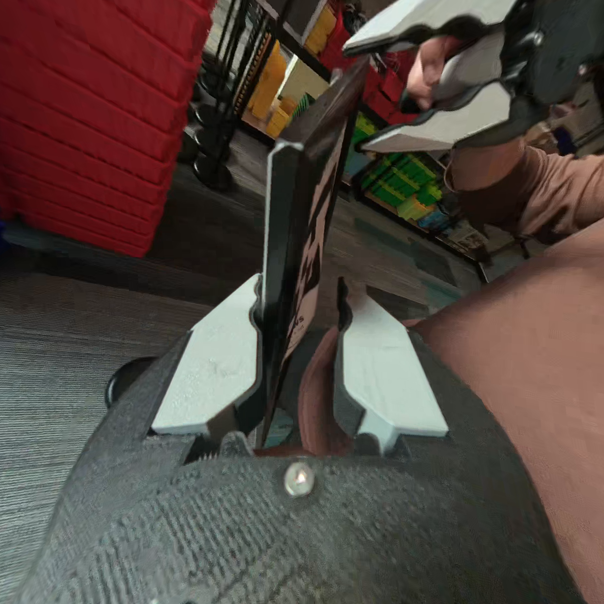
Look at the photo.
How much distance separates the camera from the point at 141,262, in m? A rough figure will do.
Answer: 1.14 metres
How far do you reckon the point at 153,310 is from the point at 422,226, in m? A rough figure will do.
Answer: 3.00 metres
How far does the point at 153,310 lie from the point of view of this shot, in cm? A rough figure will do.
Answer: 108 centimetres
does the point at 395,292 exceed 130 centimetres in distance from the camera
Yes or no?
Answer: Yes
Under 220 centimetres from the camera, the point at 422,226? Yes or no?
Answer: No
